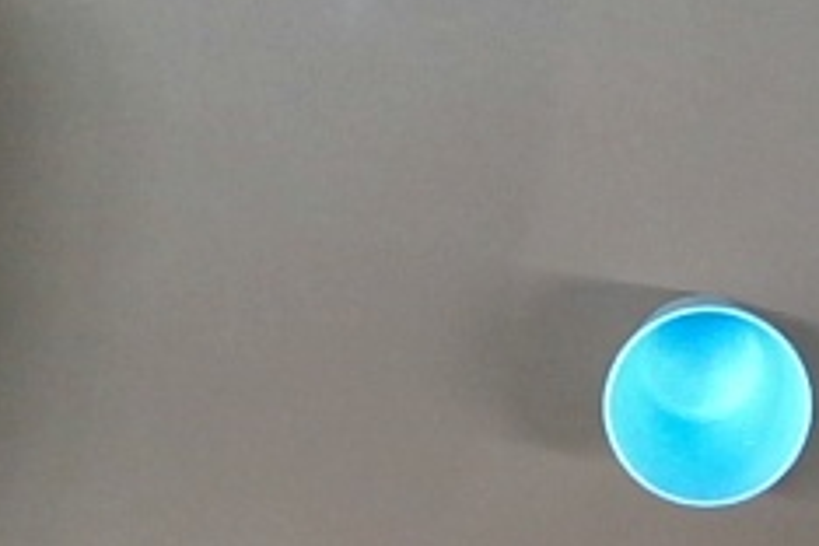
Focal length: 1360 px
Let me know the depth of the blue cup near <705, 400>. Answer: approximately 0.584 m
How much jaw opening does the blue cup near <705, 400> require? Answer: approximately 0.082 m
